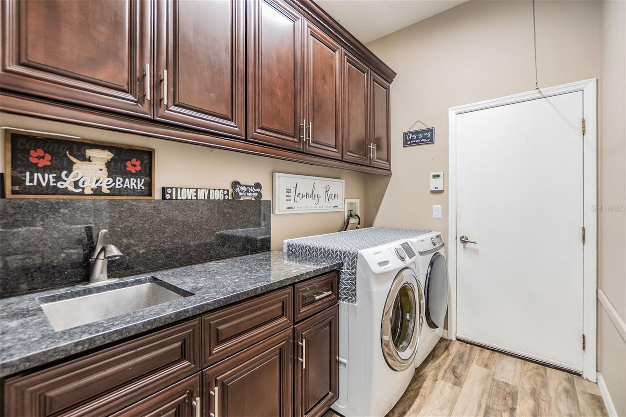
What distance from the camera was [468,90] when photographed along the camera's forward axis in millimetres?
2379

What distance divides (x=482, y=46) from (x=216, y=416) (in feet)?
10.0

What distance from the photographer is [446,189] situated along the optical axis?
250 cm

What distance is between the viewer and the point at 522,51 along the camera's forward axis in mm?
2146

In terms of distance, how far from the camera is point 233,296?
3.42ft

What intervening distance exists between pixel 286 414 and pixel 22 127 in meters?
1.64

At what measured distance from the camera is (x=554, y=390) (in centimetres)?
181

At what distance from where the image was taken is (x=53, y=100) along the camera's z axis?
0.88 meters

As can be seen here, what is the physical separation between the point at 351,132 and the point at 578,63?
1.65m

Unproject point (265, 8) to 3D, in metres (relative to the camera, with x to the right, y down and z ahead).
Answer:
(-0.26, -1.10, 1.51)

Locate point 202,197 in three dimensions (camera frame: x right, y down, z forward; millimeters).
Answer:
(-646, -65, 1603)

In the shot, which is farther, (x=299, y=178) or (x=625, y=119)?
(x=299, y=178)

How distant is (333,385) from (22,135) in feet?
6.04

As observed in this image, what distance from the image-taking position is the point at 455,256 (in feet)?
8.05

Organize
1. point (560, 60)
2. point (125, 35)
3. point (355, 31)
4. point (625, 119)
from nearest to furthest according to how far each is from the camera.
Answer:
point (125, 35) < point (625, 119) < point (560, 60) < point (355, 31)

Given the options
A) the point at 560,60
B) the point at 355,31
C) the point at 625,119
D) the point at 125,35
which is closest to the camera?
the point at 125,35

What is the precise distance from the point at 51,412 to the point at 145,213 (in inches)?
33.7

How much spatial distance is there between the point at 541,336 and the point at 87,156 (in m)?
3.14

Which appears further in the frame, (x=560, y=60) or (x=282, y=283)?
(x=560, y=60)

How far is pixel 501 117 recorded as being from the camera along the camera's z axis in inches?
87.8

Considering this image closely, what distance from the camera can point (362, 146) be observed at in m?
2.33

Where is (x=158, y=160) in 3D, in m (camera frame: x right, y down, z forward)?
(-0.81, -0.25, 1.44)

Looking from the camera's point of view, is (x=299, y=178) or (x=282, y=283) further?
(x=299, y=178)
